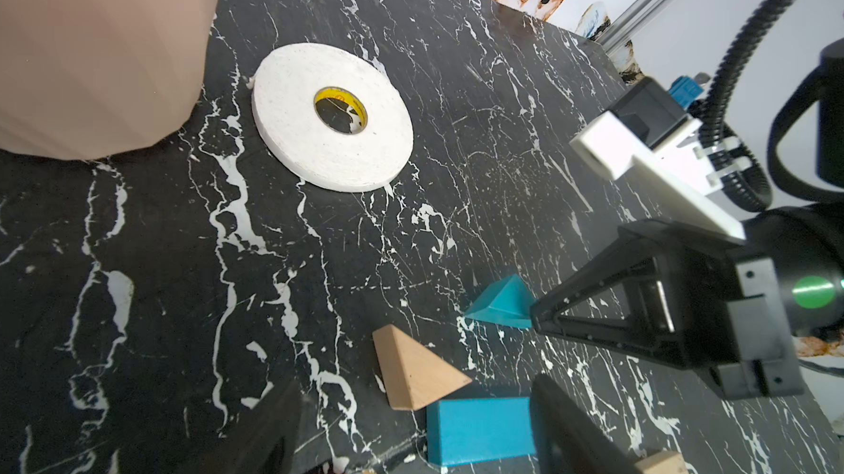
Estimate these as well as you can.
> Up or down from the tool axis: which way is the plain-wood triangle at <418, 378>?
down
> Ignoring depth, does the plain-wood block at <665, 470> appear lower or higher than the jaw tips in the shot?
lower
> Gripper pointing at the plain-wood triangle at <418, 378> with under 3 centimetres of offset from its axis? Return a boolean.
false
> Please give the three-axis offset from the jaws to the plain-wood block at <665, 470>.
right 19.1 centimetres, down 18.8 centimetres and forward 7.1 centimetres
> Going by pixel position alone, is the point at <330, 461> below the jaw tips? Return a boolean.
true
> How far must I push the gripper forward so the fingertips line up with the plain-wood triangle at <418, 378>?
4.9 centimetres
